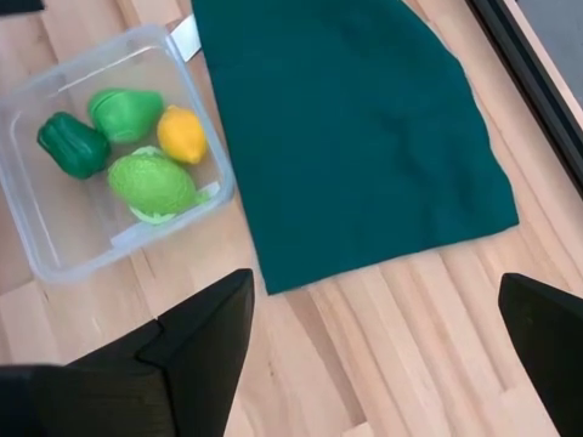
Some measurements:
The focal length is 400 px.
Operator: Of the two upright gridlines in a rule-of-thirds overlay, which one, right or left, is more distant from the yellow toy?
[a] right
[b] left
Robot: [a]
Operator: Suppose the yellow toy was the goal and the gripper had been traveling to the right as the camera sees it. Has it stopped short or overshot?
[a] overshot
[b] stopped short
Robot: [a]
